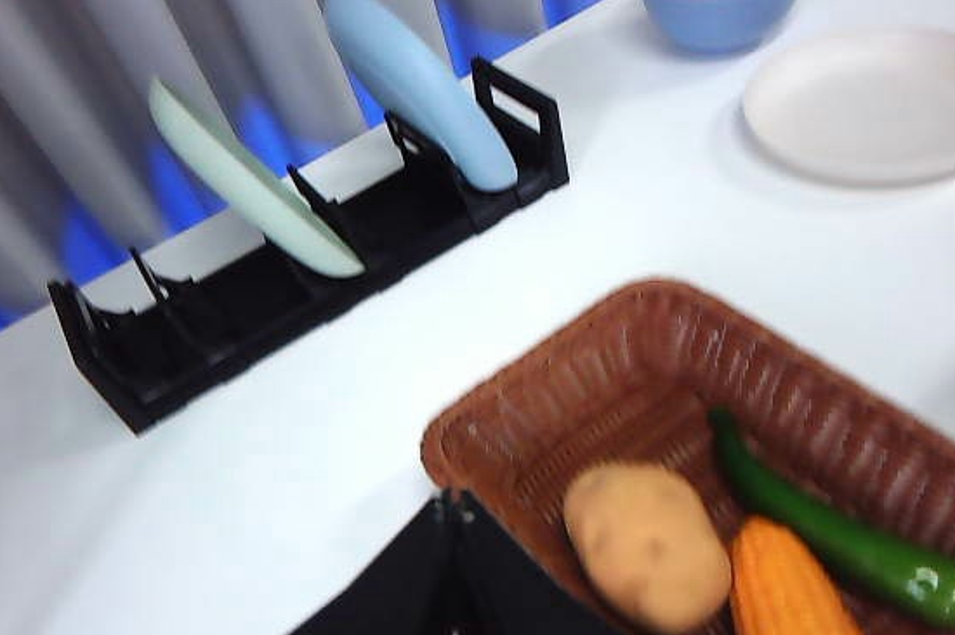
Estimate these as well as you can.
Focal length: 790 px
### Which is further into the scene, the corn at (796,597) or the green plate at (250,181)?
the green plate

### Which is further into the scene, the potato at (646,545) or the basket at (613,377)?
the basket

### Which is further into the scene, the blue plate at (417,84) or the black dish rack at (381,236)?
the black dish rack

